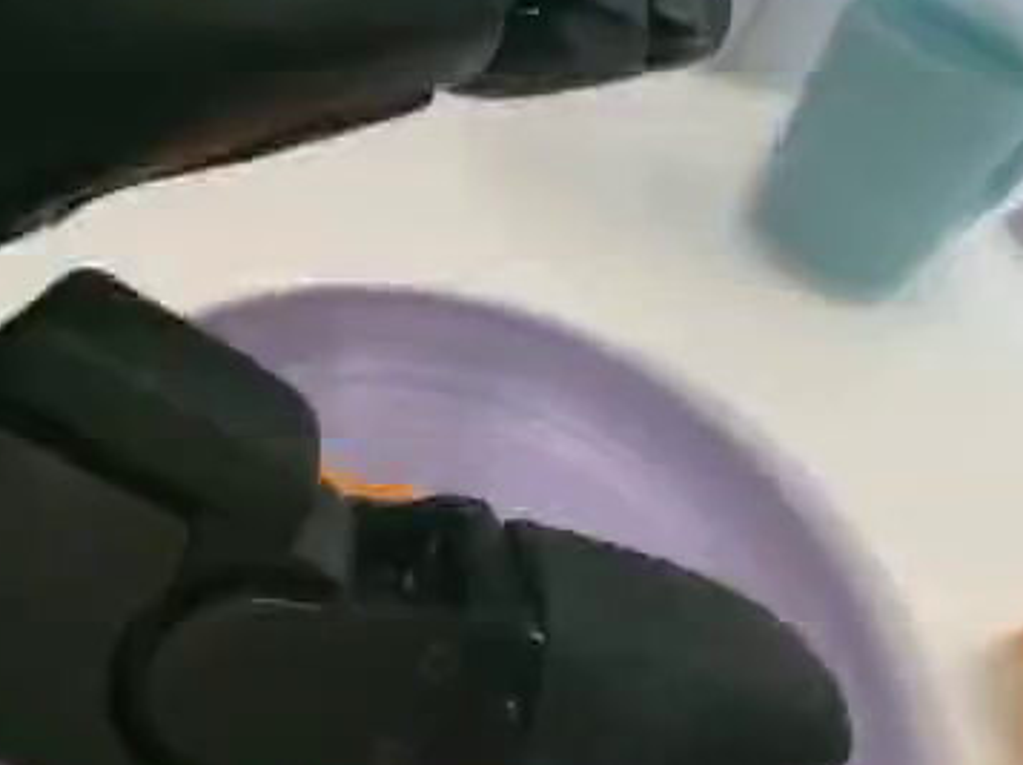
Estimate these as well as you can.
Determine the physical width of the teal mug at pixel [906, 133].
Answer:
I'd estimate 4.2 in.
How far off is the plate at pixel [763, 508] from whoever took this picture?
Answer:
I'd estimate 11.0 in.
